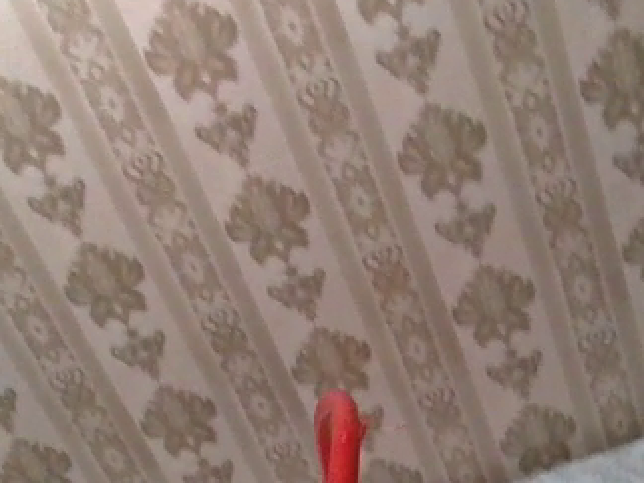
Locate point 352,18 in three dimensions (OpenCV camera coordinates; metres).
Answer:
(0.021, -0.153, 0.560)

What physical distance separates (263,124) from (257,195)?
54mm

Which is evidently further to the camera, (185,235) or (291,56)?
(185,235)

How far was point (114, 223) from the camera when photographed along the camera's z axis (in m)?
0.602

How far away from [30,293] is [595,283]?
1.483ft

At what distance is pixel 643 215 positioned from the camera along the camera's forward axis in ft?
1.988

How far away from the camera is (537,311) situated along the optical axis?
62.9cm

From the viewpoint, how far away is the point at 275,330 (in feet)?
2.068

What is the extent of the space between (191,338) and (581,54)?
36.5cm

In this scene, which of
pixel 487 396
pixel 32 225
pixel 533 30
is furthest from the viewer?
pixel 487 396

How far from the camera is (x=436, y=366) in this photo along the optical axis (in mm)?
643

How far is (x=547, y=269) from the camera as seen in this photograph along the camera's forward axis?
619 mm

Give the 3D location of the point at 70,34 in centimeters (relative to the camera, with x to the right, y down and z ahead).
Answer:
(-17.6, -14.3, 56.0)

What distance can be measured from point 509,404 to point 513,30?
30.1 cm

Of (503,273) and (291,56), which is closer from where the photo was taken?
(291,56)

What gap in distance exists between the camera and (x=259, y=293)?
0.621m

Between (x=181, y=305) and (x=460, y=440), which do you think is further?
(x=460, y=440)

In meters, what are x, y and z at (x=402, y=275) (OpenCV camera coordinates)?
(0.064, 0.028, 0.618)

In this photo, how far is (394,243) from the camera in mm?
611

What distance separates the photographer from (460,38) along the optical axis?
0.566m

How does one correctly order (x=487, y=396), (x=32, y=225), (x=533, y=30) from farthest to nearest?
(x=487, y=396) > (x=32, y=225) > (x=533, y=30)

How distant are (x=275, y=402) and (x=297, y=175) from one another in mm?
194

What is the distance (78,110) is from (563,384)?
444 millimetres
